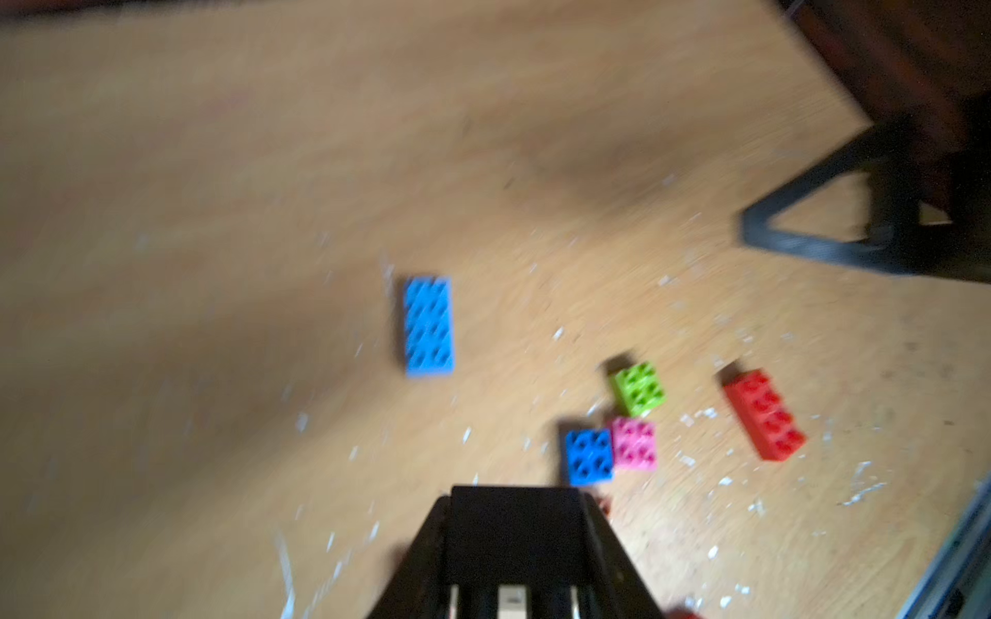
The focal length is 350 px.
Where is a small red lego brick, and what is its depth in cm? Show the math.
Position in the image: (758, 405)
Endpoints: (746, 428), (783, 404)
Span in pixels = √((783 − 746)² + (428 − 404)²) = 44 px
True span ≈ 3.4 cm
Distance = focal length × true span / span in pixels = 350 × 3.4 / 44 = 27.0 cm
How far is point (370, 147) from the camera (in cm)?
29.6
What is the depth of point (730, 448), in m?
0.288
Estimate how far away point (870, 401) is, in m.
0.336
